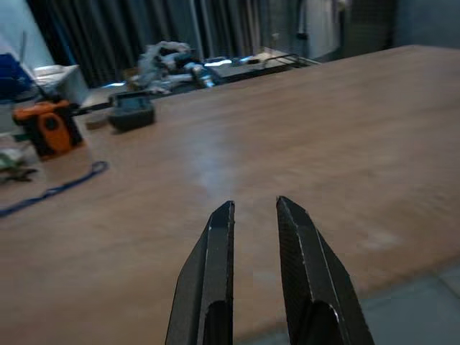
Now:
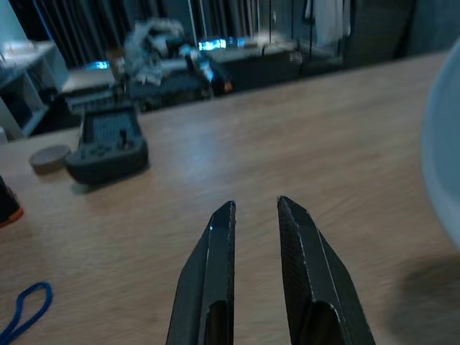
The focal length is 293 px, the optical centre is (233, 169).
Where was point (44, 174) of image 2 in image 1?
[93, 129]
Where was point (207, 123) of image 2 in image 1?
[194, 100]
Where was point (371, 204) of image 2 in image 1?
[272, 125]
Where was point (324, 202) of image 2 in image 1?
[248, 126]
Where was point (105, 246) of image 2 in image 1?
[132, 148]
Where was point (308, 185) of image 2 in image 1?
[243, 121]
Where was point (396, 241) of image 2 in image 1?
[275, 135]
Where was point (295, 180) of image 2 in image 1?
[237, 120]
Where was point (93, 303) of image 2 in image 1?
[127, 162]
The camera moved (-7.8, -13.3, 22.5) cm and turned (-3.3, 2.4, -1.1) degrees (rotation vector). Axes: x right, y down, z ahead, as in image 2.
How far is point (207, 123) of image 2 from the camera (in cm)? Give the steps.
In image 1: (194, 100)
Lens distortion: small
Corrected for the turn = (194, 100) rotated by (3.3, -2.4, 1.1) degrees = (182, 81)
Disparity in y = 81 - 123 = -42 px
Pixels from centre = 81 - 169 = -88 px
Depth = (focal length * move down - pixels from centre * move ahead) / disparity = (293 * (-13.3) - (-88) * 22.5) / (-42) = (-3896.9 - (-1980)) / (-42) = -1916.9 / (-42) = 45.6 cm
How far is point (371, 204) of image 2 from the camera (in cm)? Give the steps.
In image 1: (272, 125)
Lens distortion: small
Corrected for the turn = (272, 125) rotated by (3.3, -2.4, 1.1) degrees = (261, 108)
Disparity in x = 261 - 371 = -110 px
Pixels from centre = 261 - 233 = 28 px
Depth = (focal length * move right - pixels from centre * move ahead) / disparity = (293 * (-7.8) - 28 * 22.5) / (-110) = (-2285.4 - 630) / (-110) = -2915.4 / (-110) = 26.5 cm
